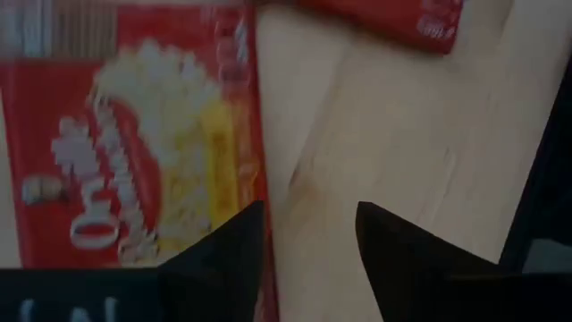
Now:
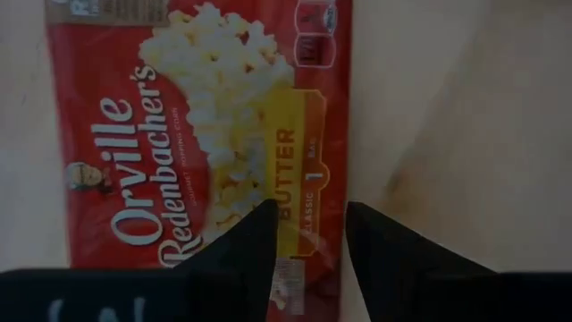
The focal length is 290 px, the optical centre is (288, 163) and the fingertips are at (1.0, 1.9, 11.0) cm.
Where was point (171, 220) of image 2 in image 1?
[127, 220]
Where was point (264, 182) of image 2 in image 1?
[206, 180]
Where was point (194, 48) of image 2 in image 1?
[141, 74]
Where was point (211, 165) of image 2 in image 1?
[161, 168]
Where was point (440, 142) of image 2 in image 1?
[323, 146]
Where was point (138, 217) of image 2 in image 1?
[96, 221]
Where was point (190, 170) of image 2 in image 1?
[143, 174]
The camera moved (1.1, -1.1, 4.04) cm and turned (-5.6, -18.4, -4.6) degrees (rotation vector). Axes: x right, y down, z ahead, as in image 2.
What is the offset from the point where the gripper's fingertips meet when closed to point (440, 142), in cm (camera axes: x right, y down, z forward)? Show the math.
Match in image 1: (323, 146)
Lens distortion: small, but there's too little parallax to triangulate reliably
Depth by eye ≈ 10.6 cm
Right of the camera = (x − centre x) × depth ÷ focal length = (440 − 288) × 10.6 ÷ 290 = 5.6 cm
Down from the camera = (y − centre y) × depth ÷ focal length = (142 − 163) × 10.6 ÷ 290 = -0.8 cm
Offset = (right, down, depth) − fingertips = (5.6, -0.8, 10.6) − (1.0, 1.9, 11.0) = (4.6, -2.7, -0.4) cm
Between the fingers? no
